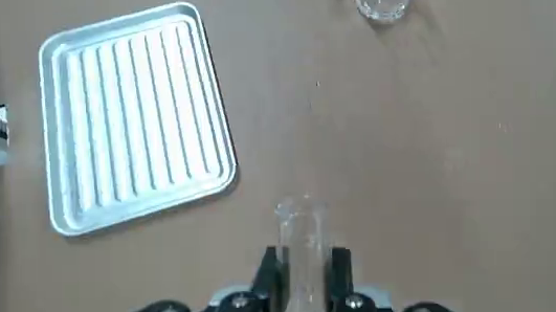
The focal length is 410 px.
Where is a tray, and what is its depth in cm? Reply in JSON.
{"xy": [138, 147], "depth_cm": 45.2}
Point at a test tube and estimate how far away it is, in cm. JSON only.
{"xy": [304, 252], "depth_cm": 14.0}
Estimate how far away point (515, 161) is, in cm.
44.7
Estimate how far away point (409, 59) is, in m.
0.49
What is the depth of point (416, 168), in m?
0.45
